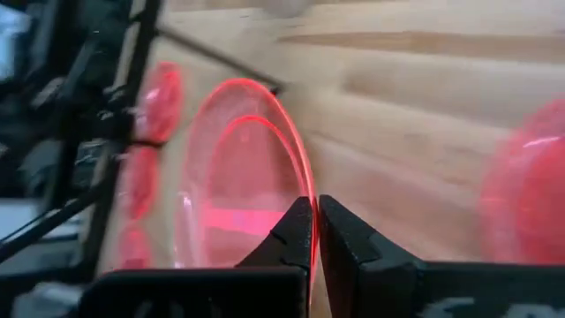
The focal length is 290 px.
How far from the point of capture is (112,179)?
2.130 ft

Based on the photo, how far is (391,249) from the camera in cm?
6.5

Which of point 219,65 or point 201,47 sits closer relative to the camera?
point 219,65

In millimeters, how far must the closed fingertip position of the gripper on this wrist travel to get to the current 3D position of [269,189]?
69

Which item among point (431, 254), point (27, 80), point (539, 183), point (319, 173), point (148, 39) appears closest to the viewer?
point (539, 183)

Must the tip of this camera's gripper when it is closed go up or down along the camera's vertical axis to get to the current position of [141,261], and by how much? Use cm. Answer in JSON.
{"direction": "down", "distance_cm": 17.1}

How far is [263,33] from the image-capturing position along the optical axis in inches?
14.33

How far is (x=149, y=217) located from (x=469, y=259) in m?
0.507

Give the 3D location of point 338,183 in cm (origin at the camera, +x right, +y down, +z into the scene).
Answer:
(4.7, 2.1, 26.5)

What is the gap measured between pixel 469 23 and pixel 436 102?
6.0 cm

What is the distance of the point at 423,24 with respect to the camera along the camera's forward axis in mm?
228

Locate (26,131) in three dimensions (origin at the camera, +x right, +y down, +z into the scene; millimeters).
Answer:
(-370, -41, 400)

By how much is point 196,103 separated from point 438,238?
389 millimetres

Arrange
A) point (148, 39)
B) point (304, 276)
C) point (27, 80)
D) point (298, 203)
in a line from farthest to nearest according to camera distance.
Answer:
1. point (148, 39)
2. point (27, 80)
3. point (298, 203)
4. point (304, 276)

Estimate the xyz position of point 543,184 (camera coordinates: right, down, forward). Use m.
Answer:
(0.153, 0.014, 0.169)

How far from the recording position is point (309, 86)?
30.3cm

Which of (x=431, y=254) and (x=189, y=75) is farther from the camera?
(x=189, y=75)

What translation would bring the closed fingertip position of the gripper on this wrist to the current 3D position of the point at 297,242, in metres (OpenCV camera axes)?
(-0.008, 0.001, -0.040)

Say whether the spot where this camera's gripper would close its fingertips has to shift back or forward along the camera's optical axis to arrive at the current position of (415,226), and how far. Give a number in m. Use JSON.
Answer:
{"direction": "forward", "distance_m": 0.106}

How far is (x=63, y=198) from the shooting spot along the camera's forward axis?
900 mm

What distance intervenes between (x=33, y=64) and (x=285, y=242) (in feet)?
1.689

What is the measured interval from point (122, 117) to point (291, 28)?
1.538ft

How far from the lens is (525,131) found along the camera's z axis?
0.178 metres

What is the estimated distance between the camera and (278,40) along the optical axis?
13.50 inches

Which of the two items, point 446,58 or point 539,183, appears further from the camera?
point 446,58

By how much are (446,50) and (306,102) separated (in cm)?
13.4

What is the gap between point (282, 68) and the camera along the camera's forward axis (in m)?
0.334
